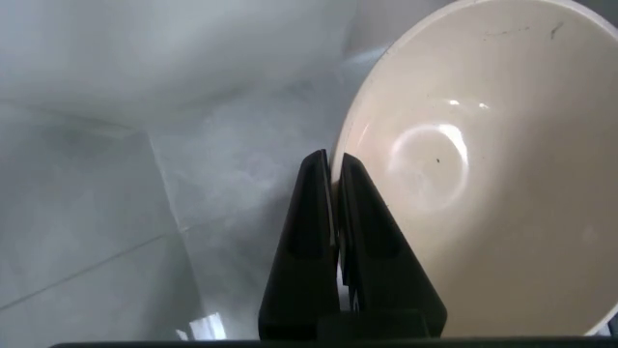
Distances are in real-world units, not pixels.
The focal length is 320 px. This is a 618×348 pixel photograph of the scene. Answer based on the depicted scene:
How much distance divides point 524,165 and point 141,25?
31.2cm

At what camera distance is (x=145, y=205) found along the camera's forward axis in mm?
609

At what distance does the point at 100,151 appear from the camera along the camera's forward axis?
1.701 ft

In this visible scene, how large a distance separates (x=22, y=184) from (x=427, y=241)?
0.437 m

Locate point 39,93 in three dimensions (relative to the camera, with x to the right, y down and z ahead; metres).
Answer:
(-0.288, -0.091, 0.333)

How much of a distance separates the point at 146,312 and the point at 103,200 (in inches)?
7.81

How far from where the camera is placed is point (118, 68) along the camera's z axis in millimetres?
335

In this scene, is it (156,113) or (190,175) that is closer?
(156,113)

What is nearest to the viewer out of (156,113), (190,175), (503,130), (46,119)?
(503,130)

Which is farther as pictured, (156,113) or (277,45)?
(156,113)

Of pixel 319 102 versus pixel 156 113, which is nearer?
pixel 156 113

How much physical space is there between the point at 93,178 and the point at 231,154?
284 millimetres

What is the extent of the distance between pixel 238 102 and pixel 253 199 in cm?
22.0

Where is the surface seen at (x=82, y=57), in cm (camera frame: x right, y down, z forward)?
(-21.2, -11.4, 29.3)

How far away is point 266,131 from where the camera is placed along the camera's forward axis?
0.714 m

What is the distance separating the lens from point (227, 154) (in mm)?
711

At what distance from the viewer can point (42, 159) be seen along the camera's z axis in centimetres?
39.5

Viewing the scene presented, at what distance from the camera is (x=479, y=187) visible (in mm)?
179

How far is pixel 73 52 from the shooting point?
28.1cm

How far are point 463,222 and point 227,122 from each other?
61.4cm

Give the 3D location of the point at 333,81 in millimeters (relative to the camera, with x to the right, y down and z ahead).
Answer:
(57, -221, 718)

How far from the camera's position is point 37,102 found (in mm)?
354

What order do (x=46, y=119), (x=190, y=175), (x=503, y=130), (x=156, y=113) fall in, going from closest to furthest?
(x=503, y=130)
(x=46, y=119)
(x=156, y=113)
(x=190, y=175)
